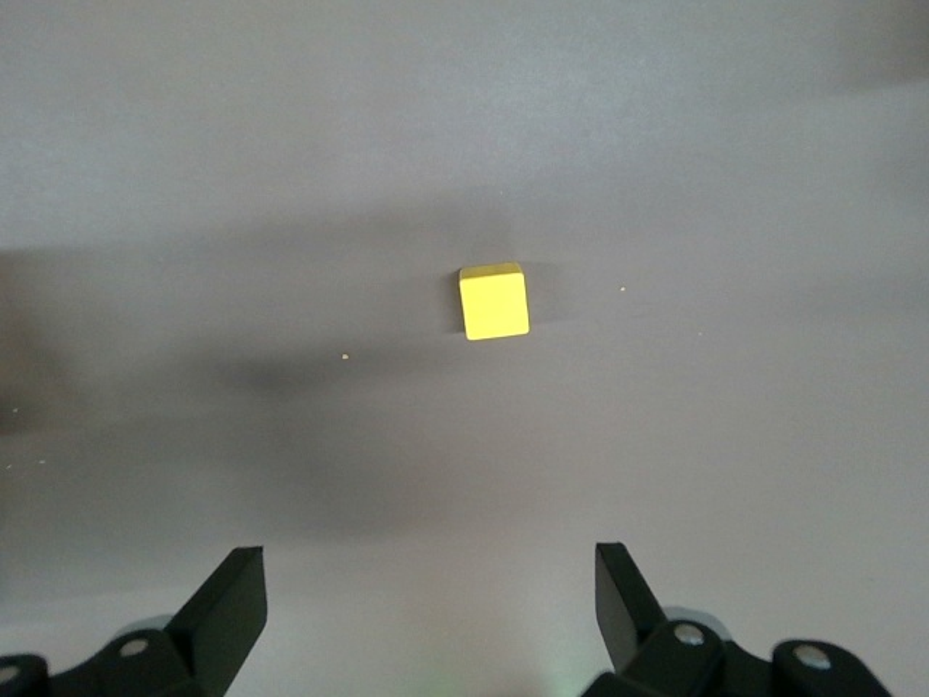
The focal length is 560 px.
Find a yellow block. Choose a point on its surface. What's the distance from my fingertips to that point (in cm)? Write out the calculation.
Where the fingertips would meet: pixel (431, 555), depth ≈ 16.4 cm
Yellow block: pixel (495, 305), depth ≈ 43.6 cm
Forward = object depth - fingertip depth = 43.6 - 16.4 = 27.2 cm
Right of the fingertips ≈ 3.2 cm
Down from the fingertips ≈ -9.5 cm
Straight-line distance = sqrt(forward^2 + right^2 + down^2) = sqrt(27.2^2 + 3.2^2 + (-9.5)^2) = 29.0 cm
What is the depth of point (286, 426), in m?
0.517
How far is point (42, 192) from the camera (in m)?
0.449
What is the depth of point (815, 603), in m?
0.580
